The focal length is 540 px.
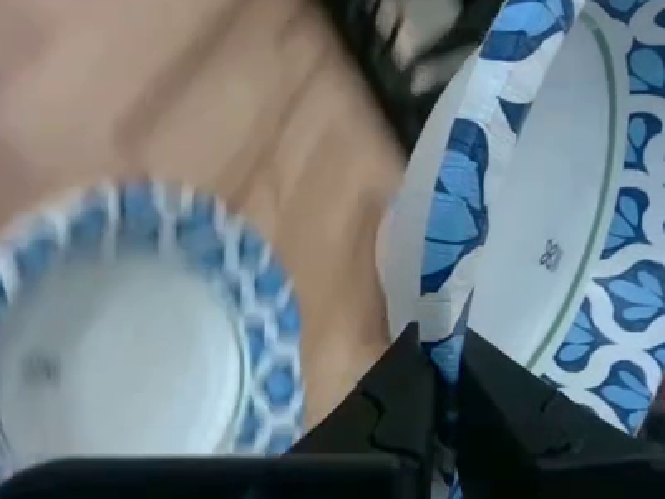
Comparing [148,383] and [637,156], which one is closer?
[637,156]

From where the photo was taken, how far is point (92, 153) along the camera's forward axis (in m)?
0.295

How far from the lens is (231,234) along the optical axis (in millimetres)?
304

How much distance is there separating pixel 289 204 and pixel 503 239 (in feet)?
0.892

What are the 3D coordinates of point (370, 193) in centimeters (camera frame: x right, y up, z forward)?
(3.8, 5.5, 52.2)

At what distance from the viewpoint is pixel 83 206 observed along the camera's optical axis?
0.793 ft

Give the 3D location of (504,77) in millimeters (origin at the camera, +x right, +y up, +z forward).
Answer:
(28, 28, 84)

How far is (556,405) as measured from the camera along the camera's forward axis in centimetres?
6.7

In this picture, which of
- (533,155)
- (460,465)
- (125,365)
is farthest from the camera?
(125,365)

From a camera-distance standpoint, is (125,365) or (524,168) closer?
(524,168)

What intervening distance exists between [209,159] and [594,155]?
0.250m

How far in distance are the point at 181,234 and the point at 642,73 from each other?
22.3 centimetres

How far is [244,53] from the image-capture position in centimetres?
40.0

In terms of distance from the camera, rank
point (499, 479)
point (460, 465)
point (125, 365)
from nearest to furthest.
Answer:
1. point (499, 479)
2. point (460, 465)
3. point (125, 365)

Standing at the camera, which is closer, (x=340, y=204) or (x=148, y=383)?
(x=148, y=383)

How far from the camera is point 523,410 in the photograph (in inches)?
2.60

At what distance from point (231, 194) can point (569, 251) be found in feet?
0.796

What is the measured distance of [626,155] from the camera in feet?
0.599

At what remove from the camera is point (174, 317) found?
30.7 centimetres

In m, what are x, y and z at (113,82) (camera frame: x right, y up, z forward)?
(-0.120, 0.093, 0.311)

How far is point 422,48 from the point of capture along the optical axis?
509 millimetres

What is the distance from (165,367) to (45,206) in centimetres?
10.0

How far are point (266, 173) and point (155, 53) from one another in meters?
0.109
